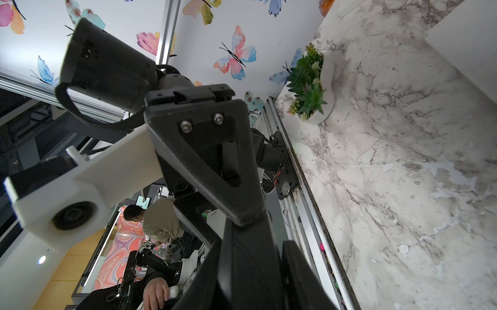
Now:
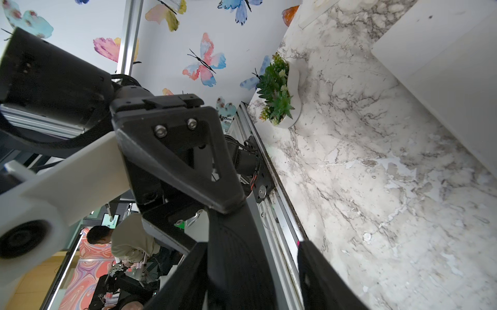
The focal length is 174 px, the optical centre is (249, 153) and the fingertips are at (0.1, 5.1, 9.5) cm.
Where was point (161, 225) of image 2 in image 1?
[188, 214]
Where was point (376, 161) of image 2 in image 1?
[421, 165]
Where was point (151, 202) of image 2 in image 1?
[181, 190]
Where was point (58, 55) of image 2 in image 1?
[113, 43]
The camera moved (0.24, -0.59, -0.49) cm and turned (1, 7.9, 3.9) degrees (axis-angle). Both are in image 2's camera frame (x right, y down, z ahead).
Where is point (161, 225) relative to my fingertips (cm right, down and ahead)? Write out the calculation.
Same point in image 1: (188, 214)
Lens distortion: small
Corrected for the turn = (188, 214) rotated by (-1, -7.9, -3.9) degrees = (164, 226)
Disparity in x = 164 - 161 = 3 px, too small to triangulate
Depth ≈ 13.5 cm
Right of the camera ≈ -6.9 cm
Down from the camera ≈ 5.2 cm
Offset = (right, down, depth) - fingertips = (-6.9, 5.2, 13.5) - (0.1, 5.1, 9.5) = (-7.0, 0.1, 4.0) cm
If I closed now, would that point be between the fingertips? no
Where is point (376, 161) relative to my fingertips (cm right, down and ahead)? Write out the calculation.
Same point in image 1: (421, 165)
Lens distortion: small
Corrected for the turn = (421, 165) rotated by (-1, -7.9, -3.9) degrees = (380, 157)
Disparity in x = 380 - 376 = 4 px, too small to triangulate
Depth ≈ 23.9 cm
Right of the camera = (x - centre x) · depth / focal length = (376 - 249) · 23.9 / 174 = 17.4 cm
Down from the camera = (y - centre y) · depth / focal length = (161 - 153) · 23.9 / 174 = 1.1 cm
Offset = (right, down, depth) - fingertips = (17.4, 1.1, 23.9) - (0.1, 5.1, 9.5) = (17.3, -4.0, 14.4) cm
If I closed now, would that point be between the fingertips? no
